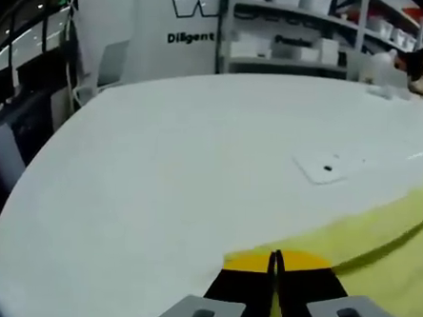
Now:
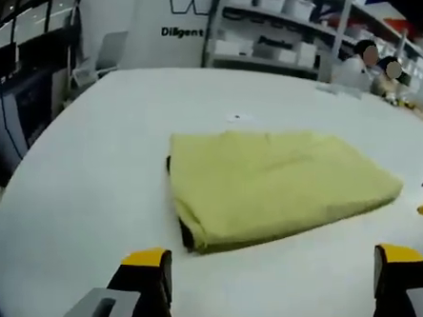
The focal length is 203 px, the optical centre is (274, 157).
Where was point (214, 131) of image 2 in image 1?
[307, 223]
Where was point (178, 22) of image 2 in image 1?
[185, 26]
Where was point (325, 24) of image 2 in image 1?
[345, 17]
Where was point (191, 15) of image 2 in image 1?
[198, 18]
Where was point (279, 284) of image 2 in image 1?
out of view
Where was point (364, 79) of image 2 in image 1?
[401, 77]
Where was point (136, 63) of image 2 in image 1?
[143, 75]
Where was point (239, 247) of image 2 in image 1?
out of view
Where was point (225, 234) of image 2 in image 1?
out of view
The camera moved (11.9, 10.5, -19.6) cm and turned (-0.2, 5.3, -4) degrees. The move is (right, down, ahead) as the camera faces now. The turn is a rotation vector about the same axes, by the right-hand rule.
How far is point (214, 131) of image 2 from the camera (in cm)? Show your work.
Match in image 1: (307, 223)
Lens distortion: small
With the camera's turn undone = (307, 223) rotated by (0.2, -5.3, 4) degrees = (283, 223)
Disparity in y = 223 - 131 = 92 px
Pixels from centre = 223 - 157 = 66 px
Depth = (focal length × move down - pixels from centre × move ahead) / disparity = (203 × 10.5 - 66 × (-19.6)) / 92 = (2131.5 - (-1293.6)) / 92 = 3425.1 / 92 = 37.2 cm
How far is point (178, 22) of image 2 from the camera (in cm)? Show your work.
Match in image 1: (185, 26)
Lens distortion: too large to triangulate
Depth ≈ 181.6 cm
